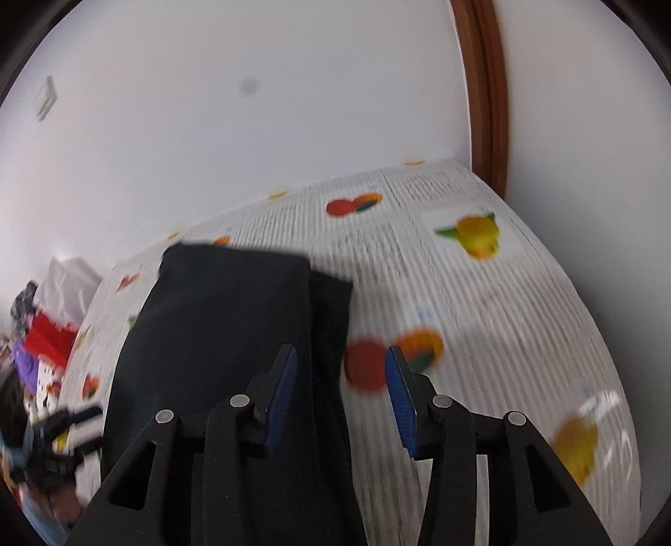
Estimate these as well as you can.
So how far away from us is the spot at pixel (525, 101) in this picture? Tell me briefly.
0.233 m.
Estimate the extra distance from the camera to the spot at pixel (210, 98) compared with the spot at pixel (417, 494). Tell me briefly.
Around 0.170 m, I think.
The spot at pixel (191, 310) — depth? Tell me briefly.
Approximately 0.184 m.
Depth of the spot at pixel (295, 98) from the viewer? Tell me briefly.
0.323 m or so.
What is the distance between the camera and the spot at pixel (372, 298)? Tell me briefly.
0.245 m from the camera.
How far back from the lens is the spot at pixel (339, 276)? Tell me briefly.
It's roughly 0.274 m from the lens.
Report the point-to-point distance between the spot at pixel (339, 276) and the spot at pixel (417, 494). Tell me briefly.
Just about 0.217 m.
